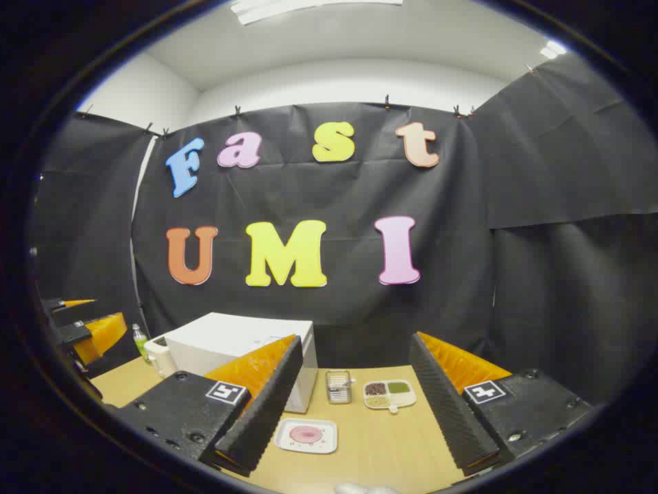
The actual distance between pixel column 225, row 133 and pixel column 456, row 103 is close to 131 cm.
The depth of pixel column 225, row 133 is 90 cm.
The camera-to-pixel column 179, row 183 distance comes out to 90 cm.
